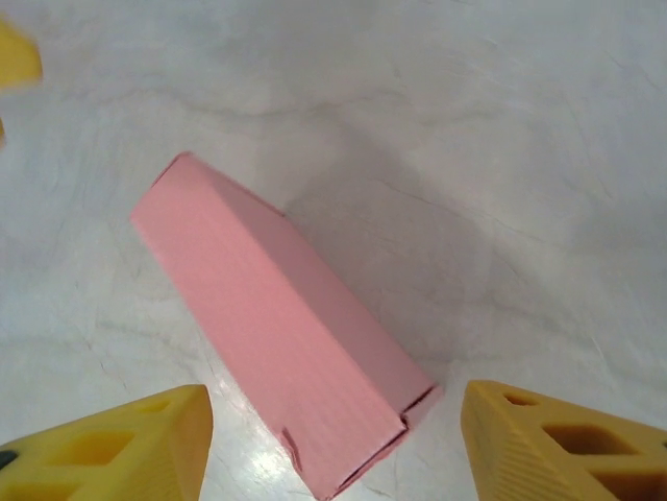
For the log: distance between the paper box near (281, 334) and point (244, 176)?
1) 17.5 cm 2) 6.3 cm 3) 10.5 cm 4) 3.8 cm
1)
Depth of the paper box near (281, 334) from the viewer?
1) 15.2 cm 2) 8.7 cm
1)
Find the depth of point (514, 335).
1) 21.5 cm 2) 4.9 cm 3) 10.3 cm 4) 45.0 cm
1)
Could you estimate how far point (549, 55) is from the camera?
1) 23.5 cm 2) 33.6 cm
1)
Is point (386, 84) nearer the camera than point (501, 338) is?
1) No 2) Yes
1)
For this image, determine the depth of point (244, 176).
1) 29.8 cm 2) 45.4 cm
1)
What's the range from the camera to point (435, 453)?
1) 12.0 cm 2) 21.9 cm 3) 39.8 cm
2)
What is the Euclidean distance between point (501, 338) and point (549, 55)?
1) 16.5 cm 2) 7.5 cm 3) 5.1 cm 4) 11.1 cm
1)
